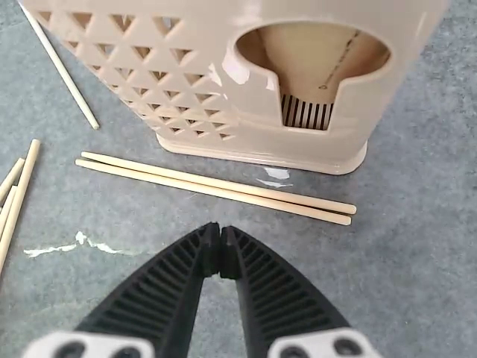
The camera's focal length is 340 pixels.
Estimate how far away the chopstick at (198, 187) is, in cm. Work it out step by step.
Real size: about 19.5 cm
Opposite edges: (76, 161), (350, 221)
Size in the image = sqrt((350 - 76)^2 + (221 - 161)^2) = 280 px
Depth = focal length * real size / size in the image = 340 * 19.5 / 280 = 23.7 cm
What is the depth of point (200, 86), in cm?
14.4
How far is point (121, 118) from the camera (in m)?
0.255
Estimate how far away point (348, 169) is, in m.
0.210
